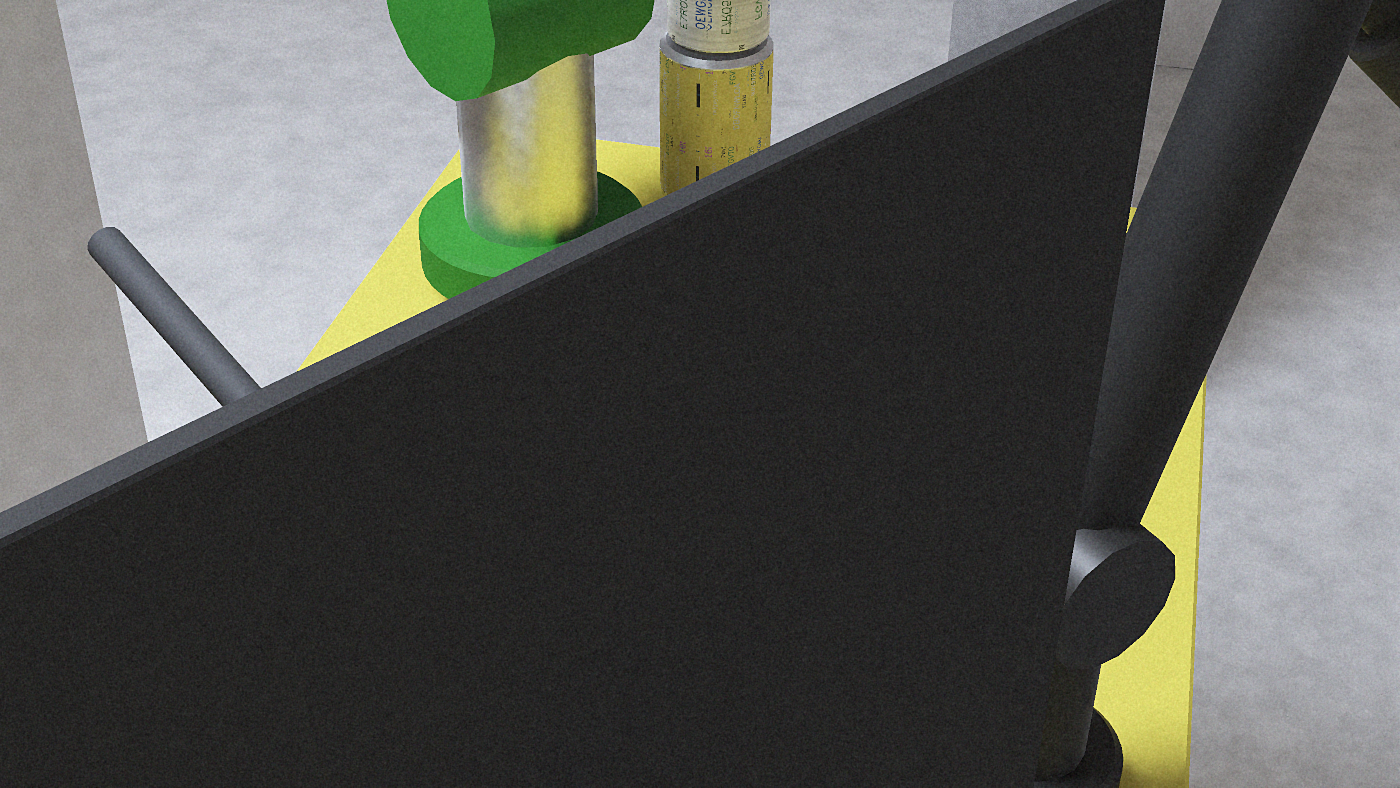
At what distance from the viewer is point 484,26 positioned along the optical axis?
1.012 metres

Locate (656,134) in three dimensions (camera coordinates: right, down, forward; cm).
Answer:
(-6.9, -41.2, 294.5)

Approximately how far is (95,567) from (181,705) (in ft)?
0.132

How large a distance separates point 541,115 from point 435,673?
2.394ft

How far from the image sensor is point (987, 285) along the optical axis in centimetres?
48.0

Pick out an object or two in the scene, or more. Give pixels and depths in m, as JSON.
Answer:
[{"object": "can", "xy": [711, 110], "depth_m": 1.189}]

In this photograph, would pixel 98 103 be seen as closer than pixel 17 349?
No

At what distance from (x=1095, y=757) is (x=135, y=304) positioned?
58.3 centimetres

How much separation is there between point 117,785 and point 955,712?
310mm

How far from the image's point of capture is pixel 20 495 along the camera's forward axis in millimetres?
1429

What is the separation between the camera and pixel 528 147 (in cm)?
109.2

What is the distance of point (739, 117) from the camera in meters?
1.195

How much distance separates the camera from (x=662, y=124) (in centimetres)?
122.3

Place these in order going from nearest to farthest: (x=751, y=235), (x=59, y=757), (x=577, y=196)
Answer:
(x=59, y=757) < (x=751, y=235) < (x=577, y=196)

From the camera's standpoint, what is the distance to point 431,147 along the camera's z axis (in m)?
2.904

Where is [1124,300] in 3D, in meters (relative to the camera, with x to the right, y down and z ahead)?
(0.156, -0.034, 0.681)

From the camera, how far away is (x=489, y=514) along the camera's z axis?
1.235ft

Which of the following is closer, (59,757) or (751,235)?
(59,757)
